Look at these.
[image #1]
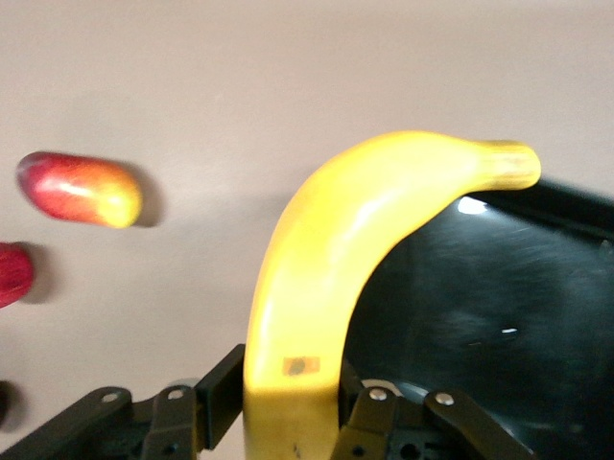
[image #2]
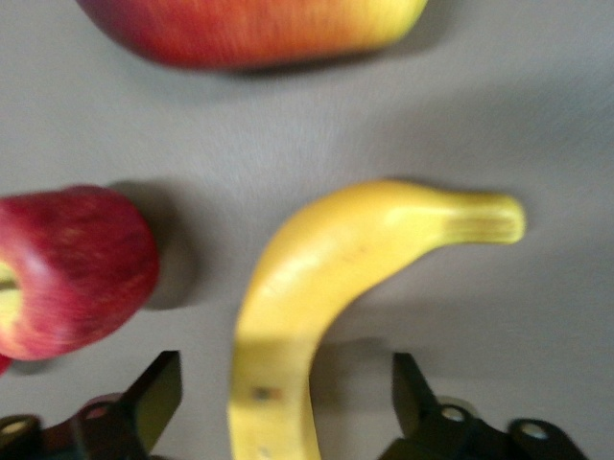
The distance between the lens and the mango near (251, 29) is 10.8 centimetres.
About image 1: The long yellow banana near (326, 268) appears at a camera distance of 12.0 centimetres.
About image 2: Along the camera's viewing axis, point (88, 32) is 16.9 centimetres out.
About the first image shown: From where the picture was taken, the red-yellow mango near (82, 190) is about 32.8 centimetres away.
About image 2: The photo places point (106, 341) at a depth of 21.1 centimetres.
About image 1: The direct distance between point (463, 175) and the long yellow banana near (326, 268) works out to 5.7 centimetres.
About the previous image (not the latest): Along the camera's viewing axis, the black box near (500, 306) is 33.3 centimetres out.
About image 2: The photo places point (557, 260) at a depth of 13.9 centimetres.
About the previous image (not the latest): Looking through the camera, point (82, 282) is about 39.4 centimetres away.
